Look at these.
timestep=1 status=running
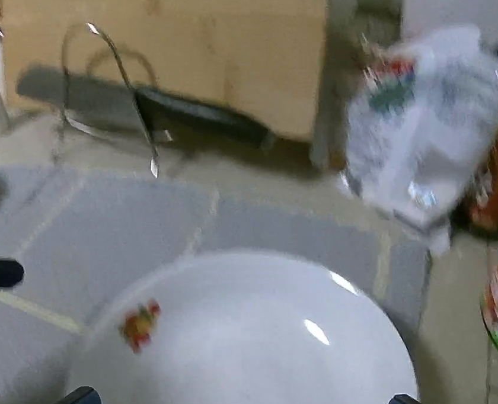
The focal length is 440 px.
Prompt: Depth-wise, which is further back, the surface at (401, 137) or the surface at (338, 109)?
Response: the surface at (338, 109)

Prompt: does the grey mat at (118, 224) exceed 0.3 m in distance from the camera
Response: yes

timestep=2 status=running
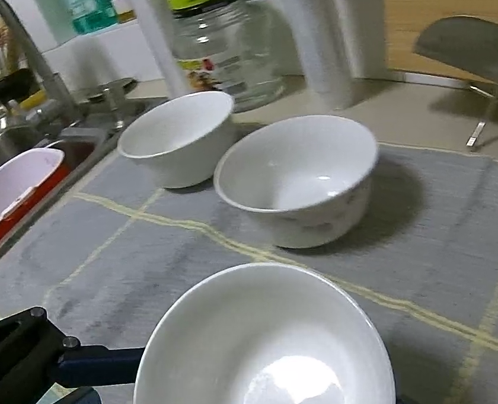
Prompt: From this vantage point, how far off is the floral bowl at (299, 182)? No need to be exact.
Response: It's roughly 0.34 m from the lens.

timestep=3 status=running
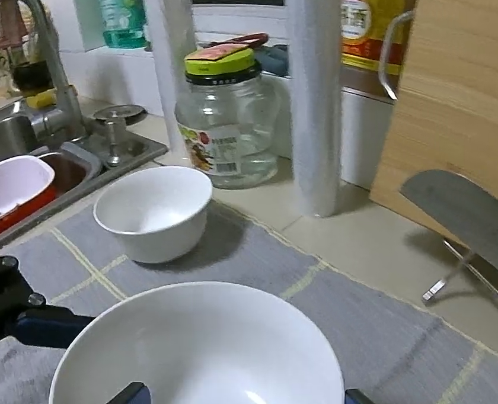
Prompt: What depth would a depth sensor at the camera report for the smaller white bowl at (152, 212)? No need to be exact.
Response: Maybe 0.44 m.

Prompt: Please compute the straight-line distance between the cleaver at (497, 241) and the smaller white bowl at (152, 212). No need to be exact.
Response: Estimated: 0.32 m.

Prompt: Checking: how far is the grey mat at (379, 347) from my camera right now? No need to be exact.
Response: Roughly 0.30 m.

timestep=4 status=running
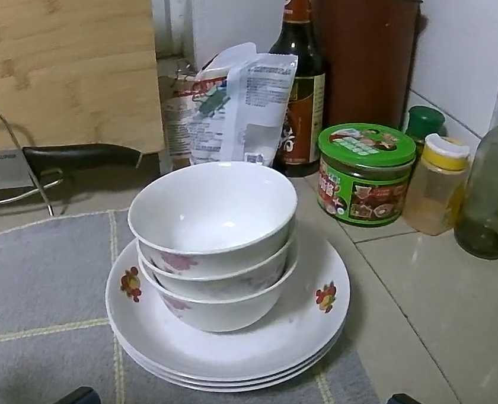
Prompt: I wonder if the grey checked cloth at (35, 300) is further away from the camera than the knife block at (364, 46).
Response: no

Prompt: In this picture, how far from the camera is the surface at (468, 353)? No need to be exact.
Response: Depth: 0.30 m.

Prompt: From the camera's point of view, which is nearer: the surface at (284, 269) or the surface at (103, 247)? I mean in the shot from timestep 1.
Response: The surface at (284, 269) is nearer the lens.

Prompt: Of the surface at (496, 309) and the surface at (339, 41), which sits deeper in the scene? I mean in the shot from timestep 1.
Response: The surface at (339, 41), I'd say.

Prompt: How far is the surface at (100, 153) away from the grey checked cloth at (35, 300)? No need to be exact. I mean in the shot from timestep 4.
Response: Best guess: 0.16 m.

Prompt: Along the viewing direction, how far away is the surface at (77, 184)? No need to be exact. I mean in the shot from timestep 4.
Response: Close to 0.53 m.

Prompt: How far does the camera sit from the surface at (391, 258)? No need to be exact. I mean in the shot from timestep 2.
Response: The depth is 0.27 m.

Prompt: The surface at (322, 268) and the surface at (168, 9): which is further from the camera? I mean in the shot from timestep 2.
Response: The surface at (168, 9) is deeper.

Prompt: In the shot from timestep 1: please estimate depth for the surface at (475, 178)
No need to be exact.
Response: The camera is 0.31 m from the surface at (475, 178).

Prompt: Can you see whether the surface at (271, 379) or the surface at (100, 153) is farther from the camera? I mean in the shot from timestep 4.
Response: I think the surface at (100, 153).

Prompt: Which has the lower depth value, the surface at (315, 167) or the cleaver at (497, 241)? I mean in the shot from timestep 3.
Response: The cleaver at (497, 241) is in front.

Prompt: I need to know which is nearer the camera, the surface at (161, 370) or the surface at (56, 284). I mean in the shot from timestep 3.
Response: The surface at (161, 370) is in front.

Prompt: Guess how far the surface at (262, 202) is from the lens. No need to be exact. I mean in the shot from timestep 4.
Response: It's 0.30 m away.

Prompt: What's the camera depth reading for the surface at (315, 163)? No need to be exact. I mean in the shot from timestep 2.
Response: Somewhere near 0.33 m.

